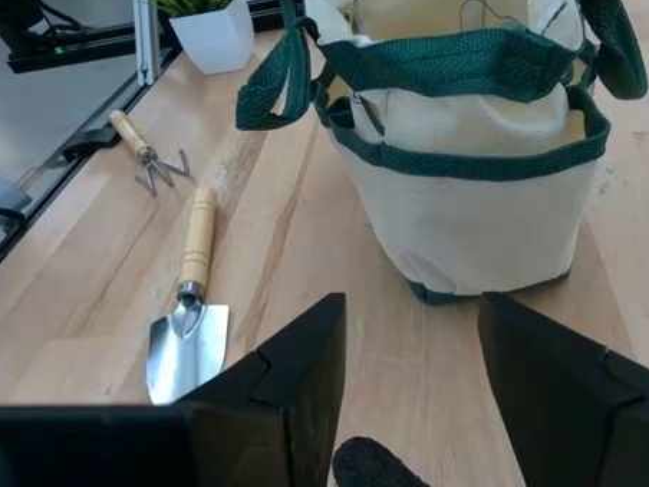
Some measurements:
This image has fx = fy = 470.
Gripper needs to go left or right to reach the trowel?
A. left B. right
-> A
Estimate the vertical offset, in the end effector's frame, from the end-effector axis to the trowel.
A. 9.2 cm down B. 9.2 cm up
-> A
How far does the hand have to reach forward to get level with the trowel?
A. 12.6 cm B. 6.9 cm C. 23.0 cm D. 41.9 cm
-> A
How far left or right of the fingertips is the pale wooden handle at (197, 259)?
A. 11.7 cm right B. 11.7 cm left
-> B
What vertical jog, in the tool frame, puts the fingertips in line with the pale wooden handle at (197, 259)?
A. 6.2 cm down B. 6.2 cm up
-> A
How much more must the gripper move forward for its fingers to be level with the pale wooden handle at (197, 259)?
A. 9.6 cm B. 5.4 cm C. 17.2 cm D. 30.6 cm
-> C
